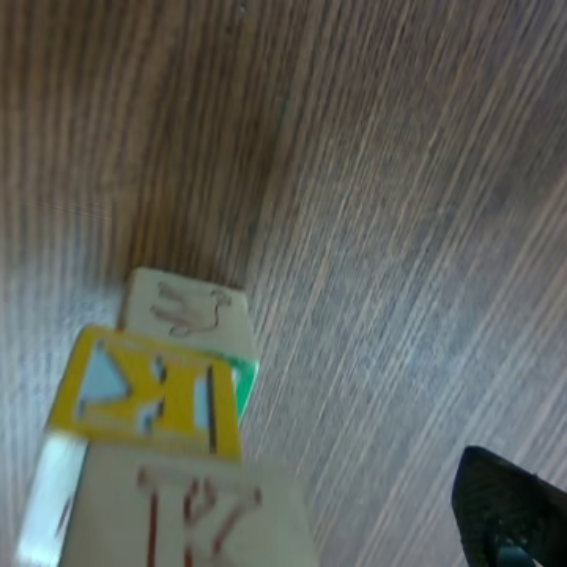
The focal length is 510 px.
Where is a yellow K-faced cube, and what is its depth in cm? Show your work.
Location: (144, 391)
Endpoints: (64, 375), (236, 415)
Size in pixels = √((236 - 64)² + (415 - 375)²) = 177 px
Physical size ≈ 2.9 cm
Depth = focal length · physical size / size in pixels = 510 · 2.9 / 177 = 8.4 cm
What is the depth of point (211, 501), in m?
0.066
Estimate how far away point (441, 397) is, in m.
0.147
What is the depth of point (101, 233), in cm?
12.1
